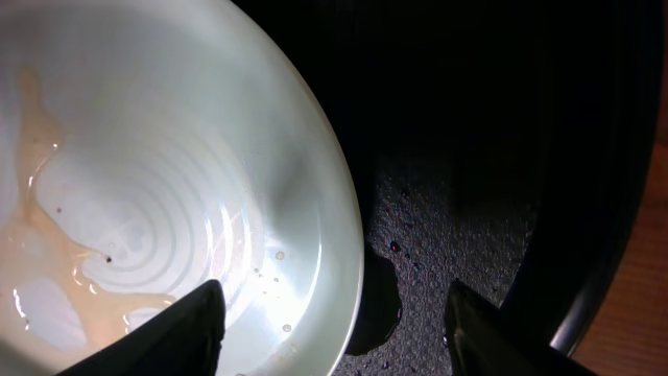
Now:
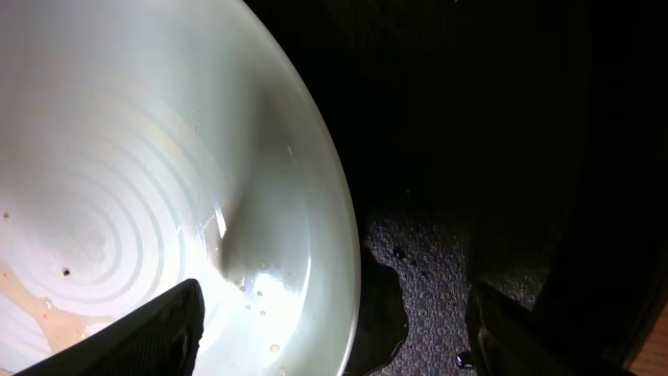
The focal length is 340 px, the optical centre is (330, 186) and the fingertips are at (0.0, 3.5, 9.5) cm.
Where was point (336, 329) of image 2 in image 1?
[339, 320]
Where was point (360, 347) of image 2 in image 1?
[360, 331]
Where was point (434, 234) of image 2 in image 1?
[425, 232]
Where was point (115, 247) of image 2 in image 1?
[152, 239]
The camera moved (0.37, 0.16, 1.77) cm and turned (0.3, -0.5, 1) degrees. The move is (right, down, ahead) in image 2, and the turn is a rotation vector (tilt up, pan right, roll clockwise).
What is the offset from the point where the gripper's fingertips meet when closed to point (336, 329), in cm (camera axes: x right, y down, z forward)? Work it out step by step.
Match in image 1: (339, 320)
Lens distortion: small
Without the rotation = (339, 320) rotated by (-0.3, 0.5, -1) degrees = (344, 322)
Parallax in x = 344 - 336 = 8 px, too small to triangulate
Depth: about 9.9 cm
Right of the camera = (x - centre x) * depth / focal length = (336 - 330) * 9.9 / 340 = 0.2 cm
Down from the camera = (y - centre y) * depth / focal length = (329 - 186) * 9.9 / 340 = 4.2 cm
Offset = (right, down, depth) - fingertips = (0.2, 4.2, 9.9) - (0.0, 3.5, 9.5) = (0.2, 0.7, 0.4) cm
Would closing now pinch that exact spot? yes
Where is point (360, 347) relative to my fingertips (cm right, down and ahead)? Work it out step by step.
Match in image 1: (360, 331)
Lens distortion: small, but there's too little parallax to triangulate reliably
Depth: about 10.8 cm
Right of the camera = (x - centre x) * depth / focal length = (360 - 330) * 10.8 / 340 = 1.0 cm
Down from the camera = (y - centre y) * depth / focal length = (347 - 186) * 10.8 / 340 = 5.1 cm
Offset = (right, down, depth) - fingertips = (1.0, 5.1, 10.8) - (0.0, 3.5, 9.5) = (1.0, 1.6, 1.3) cm
Would closing now pinch that exact spot? no
